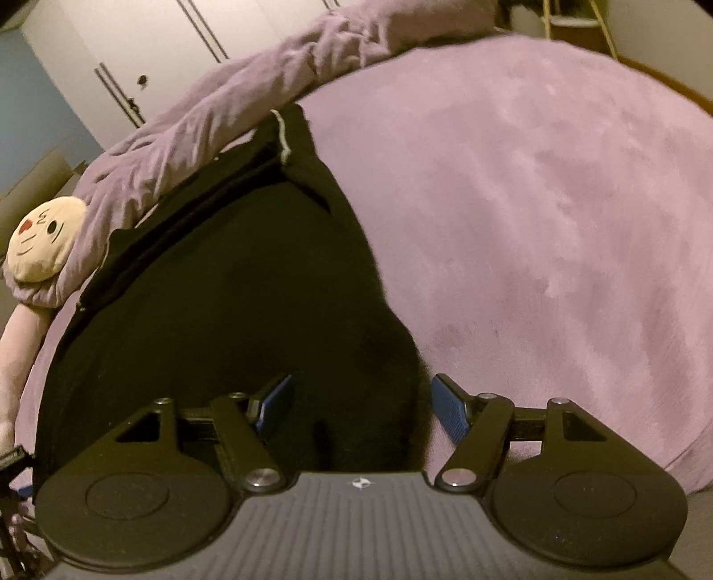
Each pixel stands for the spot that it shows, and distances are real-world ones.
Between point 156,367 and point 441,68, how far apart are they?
1.811 ft

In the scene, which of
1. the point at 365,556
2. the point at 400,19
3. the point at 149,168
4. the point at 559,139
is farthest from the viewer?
the point at 149,168

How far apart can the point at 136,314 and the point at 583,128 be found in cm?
48.8

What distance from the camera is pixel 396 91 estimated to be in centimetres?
41.4

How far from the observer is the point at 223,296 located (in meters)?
0.248

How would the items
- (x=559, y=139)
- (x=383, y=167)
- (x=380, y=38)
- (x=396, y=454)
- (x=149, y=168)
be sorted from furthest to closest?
(x=149, y=168) → (x=380, y=38) → (x=383, y=167) → (x=559, y=139) → (x=396, y=454)

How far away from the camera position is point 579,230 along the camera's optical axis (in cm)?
16.3

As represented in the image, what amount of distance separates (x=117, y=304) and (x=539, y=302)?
0.492 metres

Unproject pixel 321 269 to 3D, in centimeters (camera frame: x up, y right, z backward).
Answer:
(1.9, -2.6, -21.7)

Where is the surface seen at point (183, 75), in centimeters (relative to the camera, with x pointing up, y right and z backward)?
(151.9, -121.2, -164.8)

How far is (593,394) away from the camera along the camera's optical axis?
0.118m

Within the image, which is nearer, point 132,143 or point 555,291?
point 555,291

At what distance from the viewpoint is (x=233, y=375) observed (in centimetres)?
18.0

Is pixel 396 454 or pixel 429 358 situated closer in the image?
pixel 396 454

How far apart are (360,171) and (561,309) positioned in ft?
0.732

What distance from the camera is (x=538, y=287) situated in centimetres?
15.6

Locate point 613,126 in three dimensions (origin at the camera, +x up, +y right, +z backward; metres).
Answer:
(0.148, 0.218, -0.195)

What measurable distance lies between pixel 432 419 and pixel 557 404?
7.2 centimetres

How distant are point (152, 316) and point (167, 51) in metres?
2.322

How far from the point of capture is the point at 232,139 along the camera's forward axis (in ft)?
2.164

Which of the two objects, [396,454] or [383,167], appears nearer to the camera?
[396,454]

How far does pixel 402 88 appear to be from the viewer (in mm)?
415

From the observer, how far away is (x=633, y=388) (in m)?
0.109
